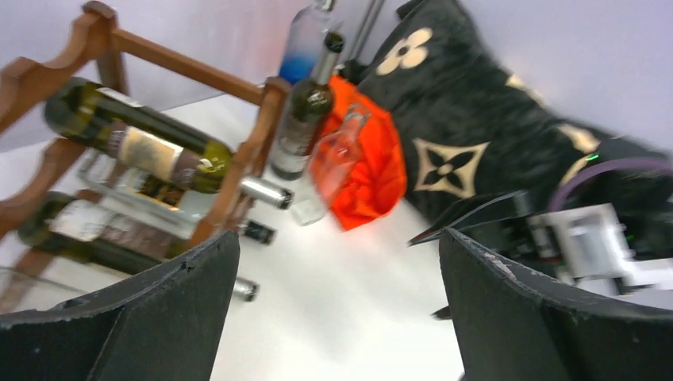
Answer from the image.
Input: Scanning the photo from its right edge to its left, does the centre come after or before the wine bottle at (94,115)?
Output: Before
Input: The wine bottle at (94,115) never gets reached by a sideways scan starting at the image centre if the scan goes which way, left or right?
Output: Right
Input: Pulling the wine rack at (31,79) to centre it in the picture: is the leading edge its right or left side?
Output: Right
Input: Sliding the camera sideways to centre the wine rack at (31,79), which way should it move, left or right?
Output: Left
